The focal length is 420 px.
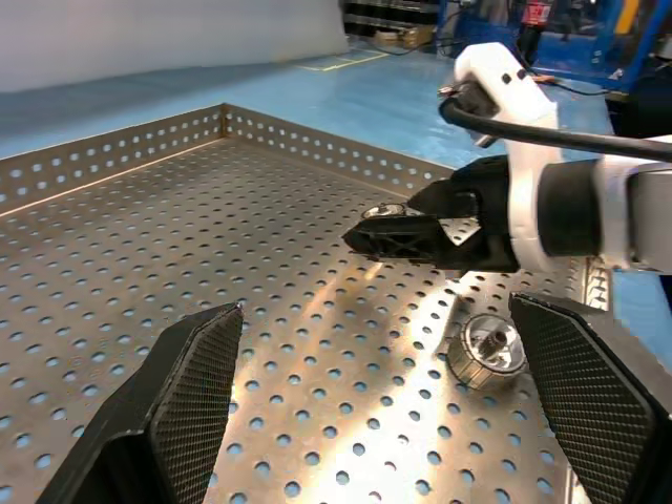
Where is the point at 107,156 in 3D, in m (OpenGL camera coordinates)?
(-0.198, 0.086, -0.358)

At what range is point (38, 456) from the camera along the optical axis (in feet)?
0.545

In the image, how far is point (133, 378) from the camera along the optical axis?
70 millimetres

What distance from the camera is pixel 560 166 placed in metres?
0.191

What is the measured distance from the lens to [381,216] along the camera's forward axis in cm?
26.1

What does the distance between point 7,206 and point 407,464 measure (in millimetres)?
331

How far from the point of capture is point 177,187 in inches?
14.39

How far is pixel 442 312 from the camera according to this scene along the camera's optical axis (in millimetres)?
259

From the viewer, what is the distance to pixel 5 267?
25.9 cm

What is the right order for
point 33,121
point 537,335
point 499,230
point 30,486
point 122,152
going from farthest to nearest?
point 33,121, point 122,152, point 499,230, point 30,486, point 537,335

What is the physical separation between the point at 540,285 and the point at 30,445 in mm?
304

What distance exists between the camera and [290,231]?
32.3cm

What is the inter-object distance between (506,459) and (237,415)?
123 mm

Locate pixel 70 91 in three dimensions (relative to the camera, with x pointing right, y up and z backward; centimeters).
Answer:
(-35.8, 22.2, -55.2)

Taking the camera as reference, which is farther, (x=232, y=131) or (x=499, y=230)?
(x=232, y=131)

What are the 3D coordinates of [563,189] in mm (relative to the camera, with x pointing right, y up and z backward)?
(104, 30, -184)

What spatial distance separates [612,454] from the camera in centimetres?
6.6

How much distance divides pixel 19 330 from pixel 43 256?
71mm

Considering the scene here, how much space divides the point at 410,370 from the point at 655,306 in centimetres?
18.5

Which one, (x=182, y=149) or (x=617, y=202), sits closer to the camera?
(x=617, y=202)

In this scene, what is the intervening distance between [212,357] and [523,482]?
15.9 centimetres

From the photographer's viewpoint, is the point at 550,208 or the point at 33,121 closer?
the point at 550,208

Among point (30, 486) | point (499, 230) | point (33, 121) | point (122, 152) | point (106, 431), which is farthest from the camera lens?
point (33, 121)
